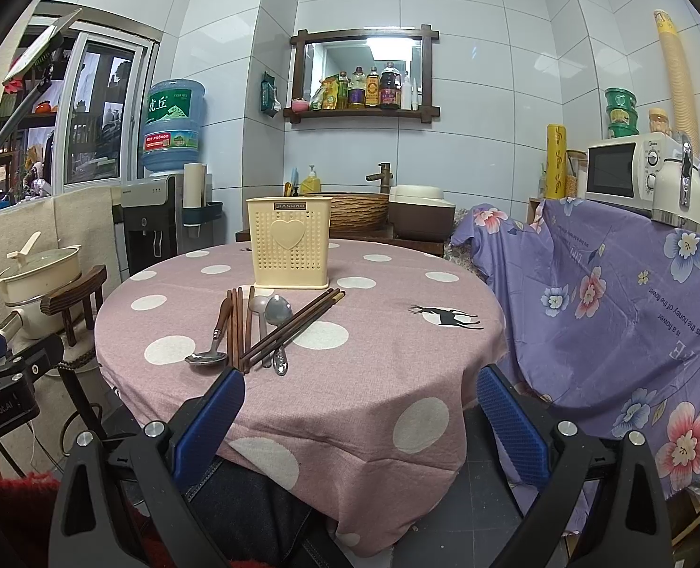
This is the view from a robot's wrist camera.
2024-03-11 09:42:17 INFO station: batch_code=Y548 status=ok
Checking: how far is the round pink polka-dot table @ x=383, y=358 from my camera right now? A rough figure will do. Spell it out.
Answer:
three hundred four millimetres
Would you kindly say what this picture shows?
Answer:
It shows a round table with a pink polka-dot cloth in a tiled room, with chopsticks, spoons and a cream perforated holder on it, seen past a gripper's jaws.
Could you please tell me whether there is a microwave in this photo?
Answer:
Yes, there is a white microwave on the right.
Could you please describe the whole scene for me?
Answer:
A round table with a pink, white-spotted cloth stands in a room with pale wall tiles, holding chopsticks, spoons and a cream perforated holder. Behind it are a mirror with a shelf of bottles and a water dispenser with a blue bottle, while a purple floral cloth hangs below a white microwave on the right. Two dark gripper jaws with blue pads reach in from the bottom.
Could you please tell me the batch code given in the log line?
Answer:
The batch code is Y548.
